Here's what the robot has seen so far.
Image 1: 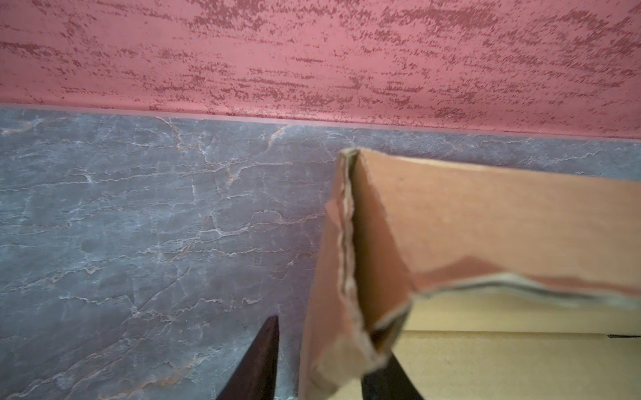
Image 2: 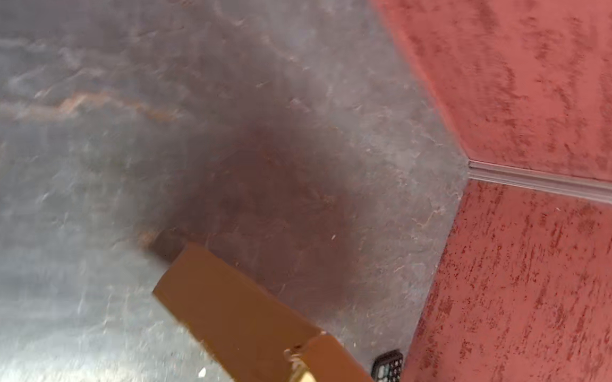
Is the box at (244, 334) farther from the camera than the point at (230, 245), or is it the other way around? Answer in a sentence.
It's the point at (230, 245).
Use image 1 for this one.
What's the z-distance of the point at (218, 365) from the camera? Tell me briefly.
Roughly 6.5 inches from the viewpoint.
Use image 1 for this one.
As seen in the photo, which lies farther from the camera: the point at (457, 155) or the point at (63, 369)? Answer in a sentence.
The point at (457, 155) lies farther out.
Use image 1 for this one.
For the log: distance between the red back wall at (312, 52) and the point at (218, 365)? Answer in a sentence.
I get 11.7 inches.
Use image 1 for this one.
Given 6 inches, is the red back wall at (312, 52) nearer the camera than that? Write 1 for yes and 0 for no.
0
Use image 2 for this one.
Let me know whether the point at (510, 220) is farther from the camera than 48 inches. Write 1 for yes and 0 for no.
0
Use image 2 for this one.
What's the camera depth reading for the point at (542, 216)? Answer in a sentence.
It's 32.2 inches away.
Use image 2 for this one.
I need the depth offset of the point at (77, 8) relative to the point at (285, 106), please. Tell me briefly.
Roughly -6.0 inches.
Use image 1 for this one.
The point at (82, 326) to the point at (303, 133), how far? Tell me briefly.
Estimated: 10.4 inches.
